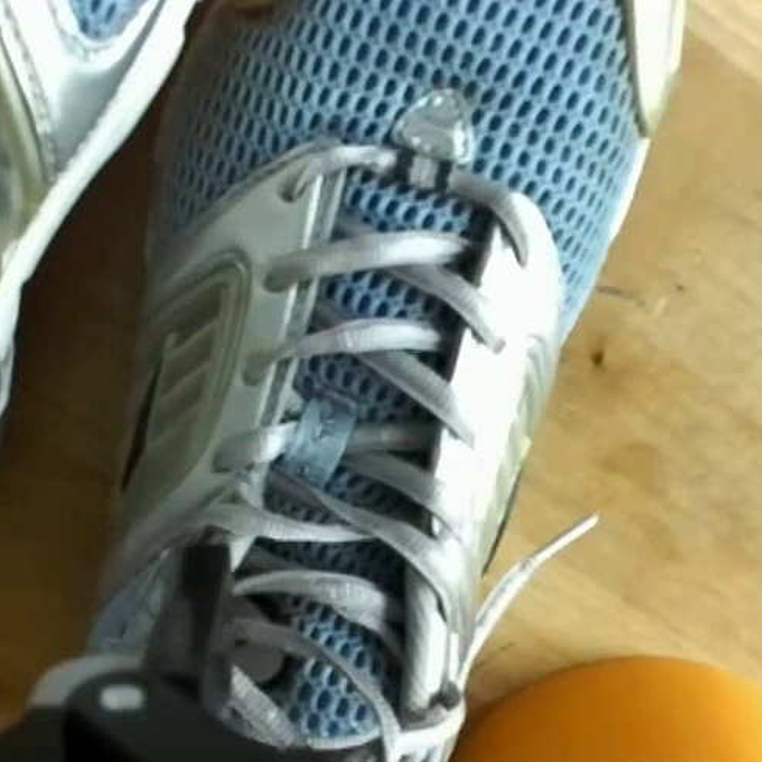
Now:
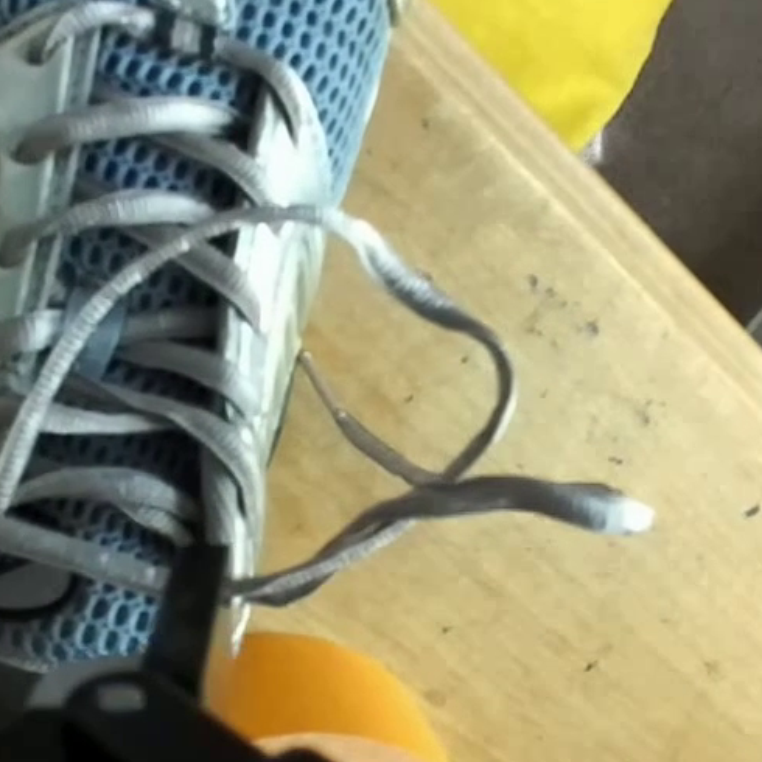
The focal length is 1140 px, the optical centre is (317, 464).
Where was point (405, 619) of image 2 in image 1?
out of view
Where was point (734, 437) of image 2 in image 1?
out of view
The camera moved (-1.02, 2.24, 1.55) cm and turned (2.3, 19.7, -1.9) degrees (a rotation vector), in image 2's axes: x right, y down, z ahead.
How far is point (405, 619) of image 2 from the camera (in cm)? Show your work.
In image 1: out of view, so can't triangulate
Depth: about 33.4 cm
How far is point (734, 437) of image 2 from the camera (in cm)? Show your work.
In image 1: out of view, so can't triangulate
Depth: about 33.6 cm
